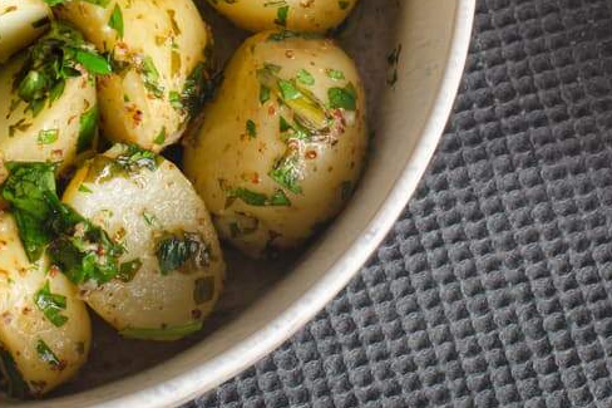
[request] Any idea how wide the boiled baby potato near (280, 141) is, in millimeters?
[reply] approximately 38 mm
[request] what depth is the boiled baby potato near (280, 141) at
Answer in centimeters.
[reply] approximately 46.6 cm
